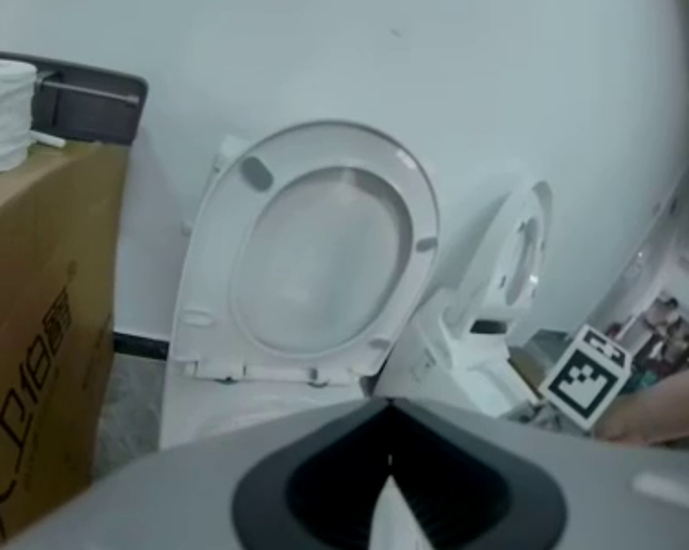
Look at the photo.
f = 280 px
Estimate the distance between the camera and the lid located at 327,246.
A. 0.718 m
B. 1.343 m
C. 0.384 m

C

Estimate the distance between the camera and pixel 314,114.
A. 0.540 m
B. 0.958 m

A

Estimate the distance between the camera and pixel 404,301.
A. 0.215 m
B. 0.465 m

B

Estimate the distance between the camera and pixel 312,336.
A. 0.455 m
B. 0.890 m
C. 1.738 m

A

